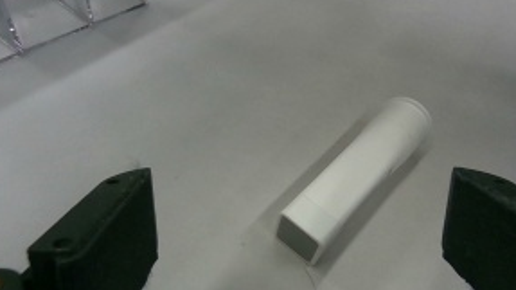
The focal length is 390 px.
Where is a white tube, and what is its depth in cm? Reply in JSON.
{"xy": [356, 181], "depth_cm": 15.4}
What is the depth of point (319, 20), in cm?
26.5
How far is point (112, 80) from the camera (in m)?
0.20
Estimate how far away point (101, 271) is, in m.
0.07
